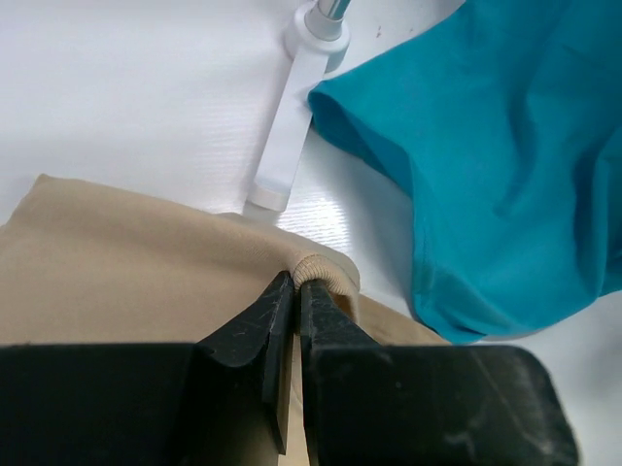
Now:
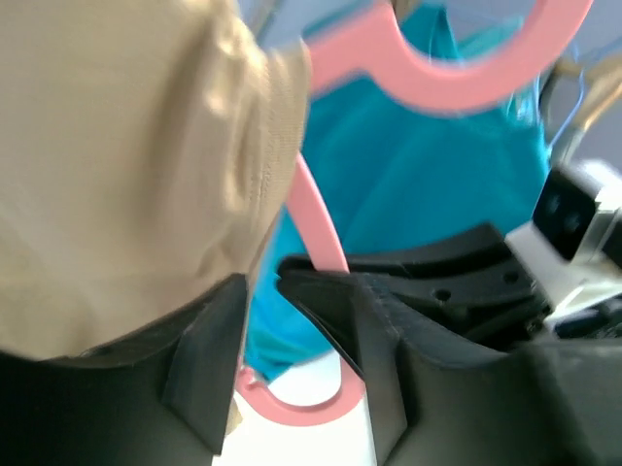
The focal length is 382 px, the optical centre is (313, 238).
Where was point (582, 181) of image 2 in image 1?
out of view
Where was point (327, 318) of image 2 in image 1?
moved
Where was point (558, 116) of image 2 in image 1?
out of view
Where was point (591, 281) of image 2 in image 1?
out of view
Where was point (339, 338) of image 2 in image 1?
moved
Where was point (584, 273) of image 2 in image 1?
out of view
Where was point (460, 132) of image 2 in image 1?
out of view
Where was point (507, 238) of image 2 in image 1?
out of view
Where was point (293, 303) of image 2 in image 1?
moved
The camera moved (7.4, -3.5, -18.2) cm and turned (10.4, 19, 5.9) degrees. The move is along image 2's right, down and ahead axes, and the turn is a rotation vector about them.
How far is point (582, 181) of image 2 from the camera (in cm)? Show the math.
Same point in image 1: out of view, so can't triangulate
Estimated depth ≈ 18.3 cm
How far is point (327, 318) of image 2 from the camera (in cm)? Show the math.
Same point in image 1: it moved, so can't triangulate
Estimated depth ≈ 19.8 cm
